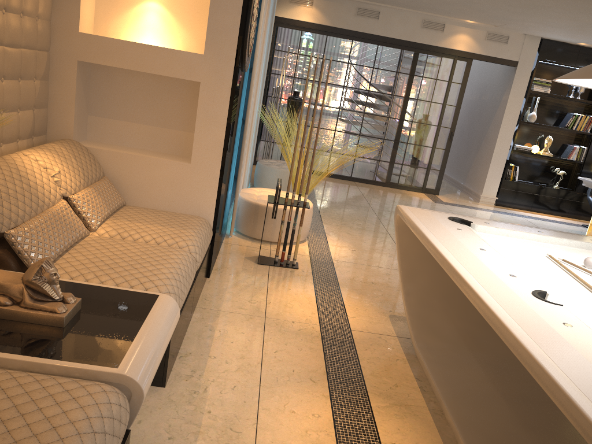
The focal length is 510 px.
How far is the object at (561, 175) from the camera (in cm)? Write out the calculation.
Edges: (558, 168), (557, 188)
True size ≈ 33.0 cm
Size in the image = √((558 - 557)² + (188 - 168)²) = 20 px
Depth = focal length · true size / size in the image = 510 · 33.0 / 20 = 841.5 cm
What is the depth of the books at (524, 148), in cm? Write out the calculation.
Edges: (514, 147), (531, 149)
True size ≈ 28.3 cm
Size in the image = √((531 - 514)² + (149 - 147)²) = 17 px
Depth = focal length · true size / size in the image = 510 · 28.3 / 17 = 849.0 cm
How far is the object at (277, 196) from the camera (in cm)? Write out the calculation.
Edges: (280, 178), (273, 218)
True size ≈ 31.4 cm
Size in the image = √((280 - 273)² + (218 - 178)²) = 41 px
Depth = focal length · true size / size in the image = 510 · 31.4 / 41 = 390.6 cm
